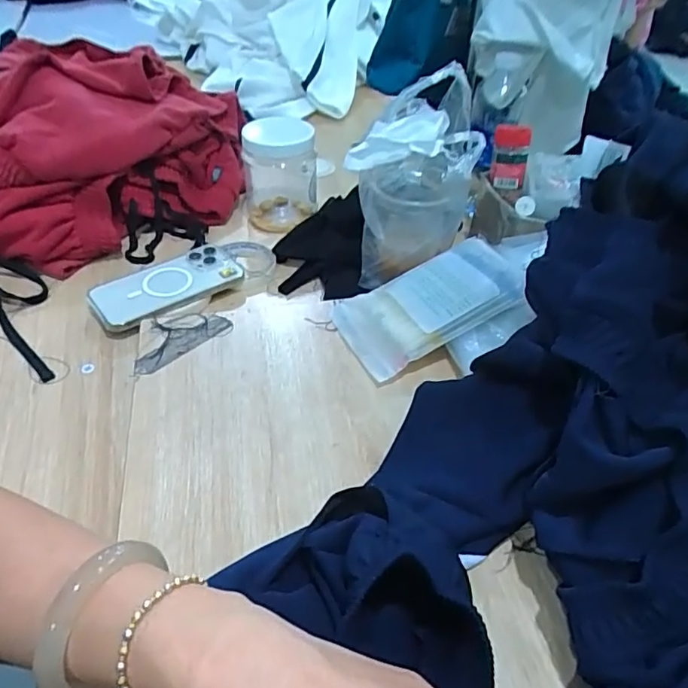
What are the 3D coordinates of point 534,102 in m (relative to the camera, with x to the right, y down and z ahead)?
(0.256, -0.324, 0.745)

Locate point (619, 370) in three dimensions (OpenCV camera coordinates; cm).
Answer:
(16.3, 1.6, 32.8)

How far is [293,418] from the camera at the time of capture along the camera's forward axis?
461 mm

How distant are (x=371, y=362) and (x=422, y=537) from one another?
0.197 meters

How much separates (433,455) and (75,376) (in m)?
0.362

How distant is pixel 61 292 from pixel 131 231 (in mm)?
129

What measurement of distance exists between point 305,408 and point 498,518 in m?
0.180

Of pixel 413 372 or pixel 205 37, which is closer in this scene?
pixel 413 372

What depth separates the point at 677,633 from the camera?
28.3cm

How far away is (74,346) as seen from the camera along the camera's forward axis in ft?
1.873

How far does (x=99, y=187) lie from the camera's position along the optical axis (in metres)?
0.659

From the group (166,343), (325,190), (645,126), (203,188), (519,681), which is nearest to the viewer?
(519,681)

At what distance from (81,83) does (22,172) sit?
15.5 centimetres

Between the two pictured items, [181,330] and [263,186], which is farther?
[263,186]

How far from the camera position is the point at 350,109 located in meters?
1.035

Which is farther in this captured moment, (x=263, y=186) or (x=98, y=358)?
(x=263, y=186)

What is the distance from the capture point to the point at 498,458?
38.3 centimetres

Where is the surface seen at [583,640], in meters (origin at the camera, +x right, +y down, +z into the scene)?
(0.129, 0.160, 0.299)

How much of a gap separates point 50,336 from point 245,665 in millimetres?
480

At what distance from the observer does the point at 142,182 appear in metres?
0.702

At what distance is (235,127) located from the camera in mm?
768

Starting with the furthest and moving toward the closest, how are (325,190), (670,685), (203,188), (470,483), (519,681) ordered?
(325,190), (203,188), (470,483), (519,681), (670,685)

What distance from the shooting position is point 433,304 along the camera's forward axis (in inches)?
20.27
